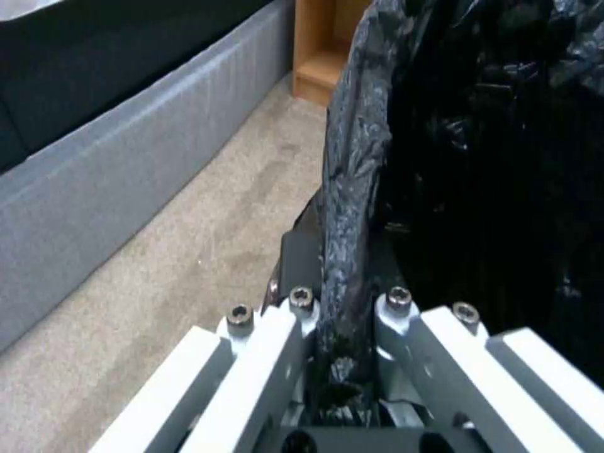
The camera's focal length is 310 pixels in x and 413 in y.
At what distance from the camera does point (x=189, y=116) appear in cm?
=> 66.9cm
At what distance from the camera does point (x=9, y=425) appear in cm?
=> 41.4cm
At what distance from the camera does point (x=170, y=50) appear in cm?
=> 61.8cm
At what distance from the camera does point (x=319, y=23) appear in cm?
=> 101.0cm
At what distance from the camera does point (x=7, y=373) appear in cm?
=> 45.0cm
